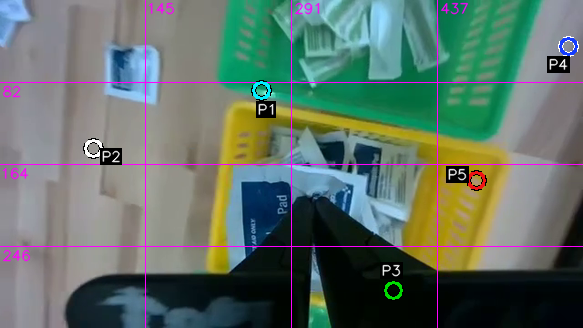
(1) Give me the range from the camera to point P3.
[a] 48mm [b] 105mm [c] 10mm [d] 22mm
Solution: [a] 48mm
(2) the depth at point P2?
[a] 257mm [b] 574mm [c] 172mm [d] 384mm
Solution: [a] 257mm
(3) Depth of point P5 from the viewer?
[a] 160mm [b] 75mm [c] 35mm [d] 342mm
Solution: [a] 160mm
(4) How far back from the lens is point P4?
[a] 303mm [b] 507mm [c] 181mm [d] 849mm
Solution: [c] 181mm
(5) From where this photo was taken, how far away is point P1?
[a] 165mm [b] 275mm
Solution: [a] 165mm
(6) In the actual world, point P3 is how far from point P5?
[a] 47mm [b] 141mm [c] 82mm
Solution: [b] 141mm
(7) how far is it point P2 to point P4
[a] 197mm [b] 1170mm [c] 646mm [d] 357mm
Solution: [d] 357mm
